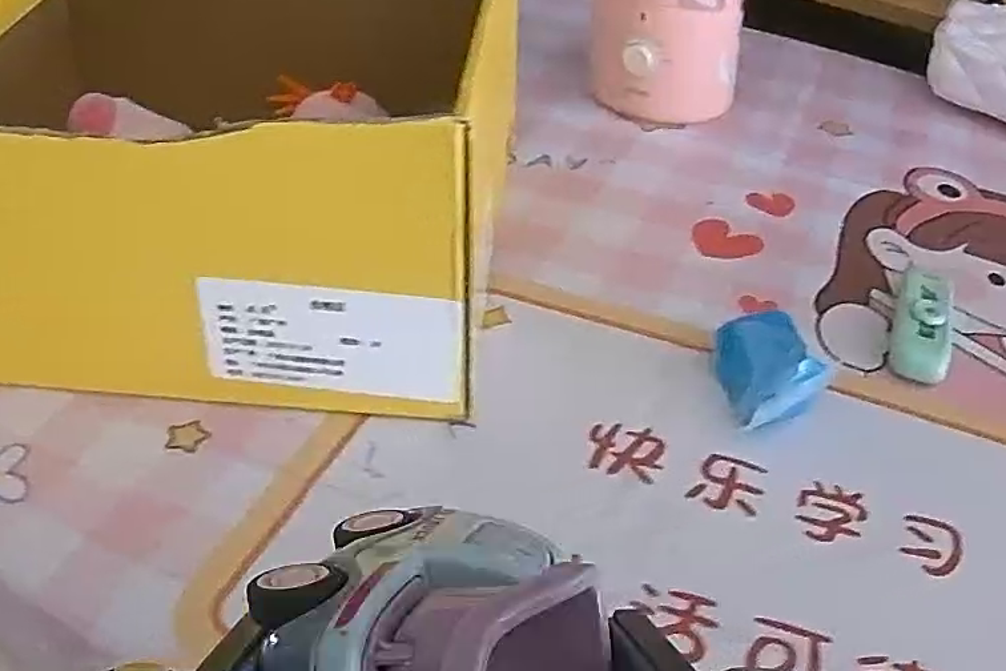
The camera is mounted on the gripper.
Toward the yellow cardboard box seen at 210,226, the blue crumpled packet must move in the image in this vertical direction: up.
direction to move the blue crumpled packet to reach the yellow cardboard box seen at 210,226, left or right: left
